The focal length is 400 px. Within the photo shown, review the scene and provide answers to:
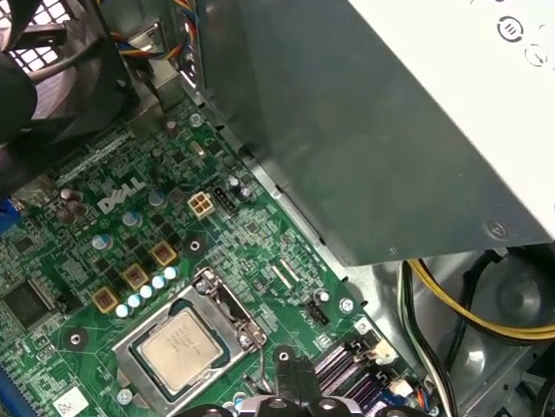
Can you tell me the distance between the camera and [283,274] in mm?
212

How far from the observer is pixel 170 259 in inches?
7.82

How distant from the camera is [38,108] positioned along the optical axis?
15.0 centimetres

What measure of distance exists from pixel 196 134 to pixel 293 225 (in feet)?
0.241

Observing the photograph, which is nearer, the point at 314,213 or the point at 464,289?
the point at 314,213

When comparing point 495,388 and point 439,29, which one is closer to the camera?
point 439,29

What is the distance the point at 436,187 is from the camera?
0.342 feet

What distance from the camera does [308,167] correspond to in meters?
0.172

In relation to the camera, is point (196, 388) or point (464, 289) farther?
point (464, 289)

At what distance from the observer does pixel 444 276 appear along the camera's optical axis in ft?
0.768

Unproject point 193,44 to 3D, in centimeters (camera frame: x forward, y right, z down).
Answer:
(18.6, -3.9, -7.7)

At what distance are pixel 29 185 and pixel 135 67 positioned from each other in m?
0.074

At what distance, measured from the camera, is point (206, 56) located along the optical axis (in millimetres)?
186

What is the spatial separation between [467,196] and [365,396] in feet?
0.464

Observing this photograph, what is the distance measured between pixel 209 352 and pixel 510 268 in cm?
18.5

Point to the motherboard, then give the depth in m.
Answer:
[42,265], 0.197 m

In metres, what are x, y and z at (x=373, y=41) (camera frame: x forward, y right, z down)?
(0.089, 0.021, -0.037)

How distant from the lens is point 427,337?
22.6 cm
